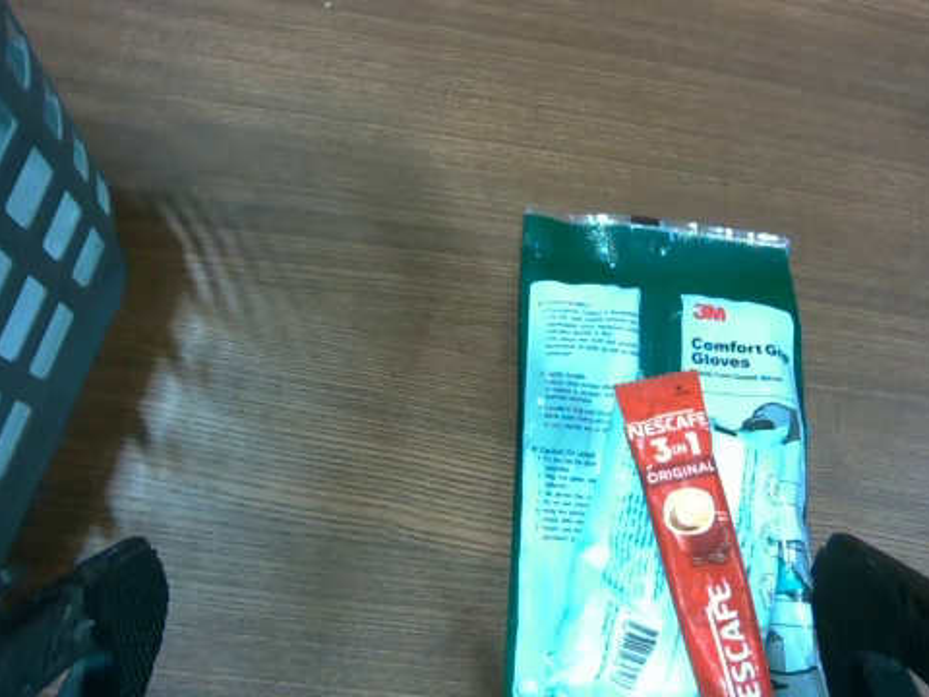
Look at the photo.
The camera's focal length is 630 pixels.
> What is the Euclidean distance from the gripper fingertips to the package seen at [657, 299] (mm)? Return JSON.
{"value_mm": 219}
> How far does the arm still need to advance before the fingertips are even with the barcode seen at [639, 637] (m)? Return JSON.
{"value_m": 0.083}
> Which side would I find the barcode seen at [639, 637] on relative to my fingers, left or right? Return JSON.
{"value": "right"}
